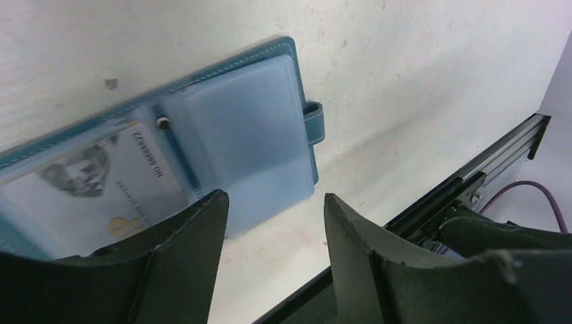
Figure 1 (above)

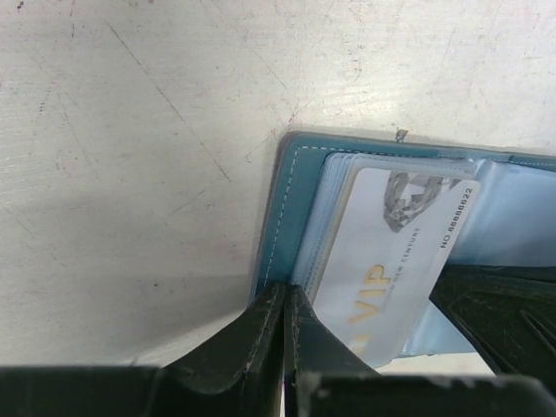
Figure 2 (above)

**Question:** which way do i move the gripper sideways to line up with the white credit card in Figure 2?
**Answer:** right

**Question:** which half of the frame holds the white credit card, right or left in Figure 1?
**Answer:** left

